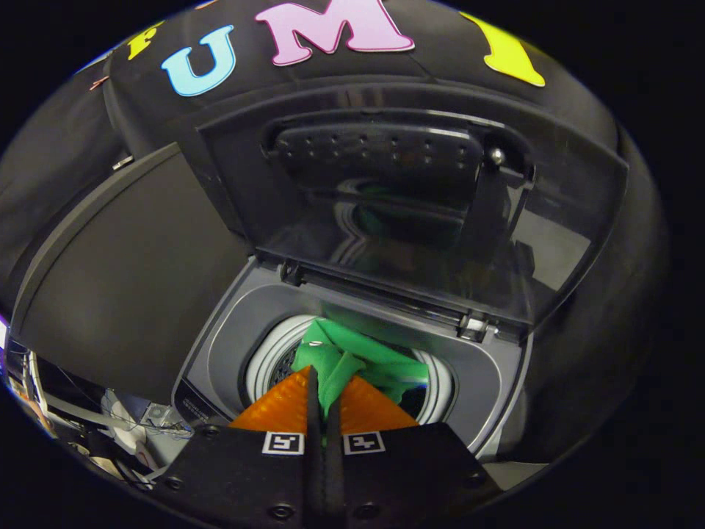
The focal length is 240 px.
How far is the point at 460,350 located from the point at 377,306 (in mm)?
112

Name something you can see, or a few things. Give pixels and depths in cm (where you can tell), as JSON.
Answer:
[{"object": "dark grey flat panel", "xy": [121, 272], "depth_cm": 17.7}, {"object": "drum", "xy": [272, 357], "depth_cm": 30.6}, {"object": "washing machine", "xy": [232, 345], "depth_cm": 29.0}, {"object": "green clothes", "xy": [357, 361]}, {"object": "lid", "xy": [408, 213]}]

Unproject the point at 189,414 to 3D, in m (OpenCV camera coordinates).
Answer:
(-0.202, 0.222, 0.195)

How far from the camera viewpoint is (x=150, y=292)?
21.9 cm

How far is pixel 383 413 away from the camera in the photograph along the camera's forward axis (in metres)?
0.085

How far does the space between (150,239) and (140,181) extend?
0.274 ft

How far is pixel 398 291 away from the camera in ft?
0.840

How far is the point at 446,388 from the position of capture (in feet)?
0.797

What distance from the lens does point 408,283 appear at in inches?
9.36

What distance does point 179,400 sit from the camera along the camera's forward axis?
20.6cm

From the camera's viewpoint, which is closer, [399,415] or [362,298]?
[399,415]

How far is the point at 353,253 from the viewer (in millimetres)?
238

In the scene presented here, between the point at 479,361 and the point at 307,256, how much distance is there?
0.787ft

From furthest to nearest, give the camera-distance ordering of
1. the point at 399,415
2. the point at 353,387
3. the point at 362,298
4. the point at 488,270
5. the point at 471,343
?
the point at 362,298, the point at 471,343, the point at 488,270, the point at 353,387, the point at 399,415

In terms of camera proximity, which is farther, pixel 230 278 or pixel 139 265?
pixel 230 278

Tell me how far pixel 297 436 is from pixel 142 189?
11.87 inches

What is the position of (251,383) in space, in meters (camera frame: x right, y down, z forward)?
(-0.141, 0.197, 0.284)

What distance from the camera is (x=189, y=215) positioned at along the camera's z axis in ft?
0.857
